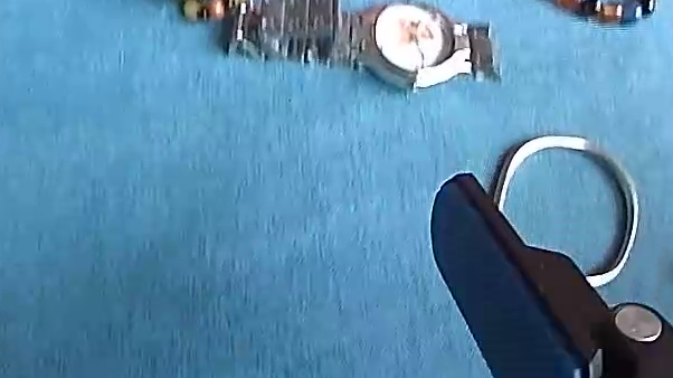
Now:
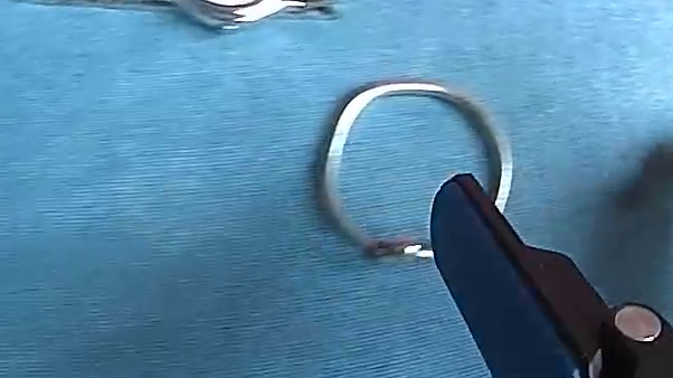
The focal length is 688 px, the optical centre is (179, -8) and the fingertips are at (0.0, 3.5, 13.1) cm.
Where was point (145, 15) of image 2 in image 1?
[339, 74]
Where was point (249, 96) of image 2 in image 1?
[430, 149]
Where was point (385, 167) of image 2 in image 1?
[538, 213]
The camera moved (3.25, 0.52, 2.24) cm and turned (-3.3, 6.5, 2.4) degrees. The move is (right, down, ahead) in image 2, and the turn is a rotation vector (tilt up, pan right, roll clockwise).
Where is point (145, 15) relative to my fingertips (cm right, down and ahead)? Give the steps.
Match in image 1: (339, 74)
Lens distortion: small
With the camera's turn undone = (339, 74) rotated by (3.3, -6.5, -2.4) degrees = (260, 28)
Shift in x = 260 − 145 = 115 px
Pixels from centre = 260 − 179 = 81 px
Depth = (focal length × move right − pixels from centre × move ahead) ÷ shift = (688 × 3.25 − 81 × 2.24) ÷ 115 = (2236 − 181.44) ÷ 115 = 2054.56 ÷ 115 = 17.9 cm
Right of the camera = (x − centre x) × depth ÷ focal length = (145 − 179) × 17.9 ÷ 688 = -0.9 cm
Down from the camera = (y − centre y) × depth ÷ focal length = (15 − (-8)) × 17.9 ÷ 688 = 0.6 cm
From the fingertips = (right, down, depth) − fingertips = (-0.9, 0.6, 17.9) − (0.0, 3.5, 13.1) = (-0.9, -2.9, 4.8) cm
Between the fingers? no
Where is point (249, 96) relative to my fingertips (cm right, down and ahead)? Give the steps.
Match in image 1: (430, 149)
Lens distortion: too large to triangulate
Estimated depth ≈ 16.0 cm
Right of the camera = (x − centre x) × depth ÷ focal length = (249 − 179) × 16.0 ÷ 688 = 1.6 cm
Down from the camera = (y − centre y) × depth ÷ focal length = (96 − (-8)) × 16.0 ÷ 688 = 2.4 cm
From the fingertips = (right, down, depth) − fingertips = (1.6, 2.4, 16.0) − (0.0, 3.5, 13.1) = (1.6, -1.1, 2.9) cm
Between the fingers? no
